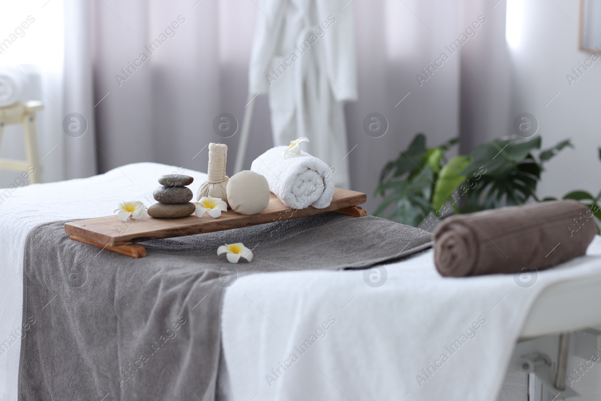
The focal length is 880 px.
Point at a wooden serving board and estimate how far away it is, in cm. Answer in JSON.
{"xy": [195, 224], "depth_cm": 175.5}
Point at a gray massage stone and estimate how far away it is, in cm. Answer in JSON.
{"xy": [171, 210], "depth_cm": 178.4}
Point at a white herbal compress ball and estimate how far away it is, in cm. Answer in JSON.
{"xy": [215, 174], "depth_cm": 188.8}
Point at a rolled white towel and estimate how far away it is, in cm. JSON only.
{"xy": [296, 178], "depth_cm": 187.6}
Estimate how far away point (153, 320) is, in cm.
158.4
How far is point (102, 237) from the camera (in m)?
1.702
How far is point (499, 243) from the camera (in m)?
1.461
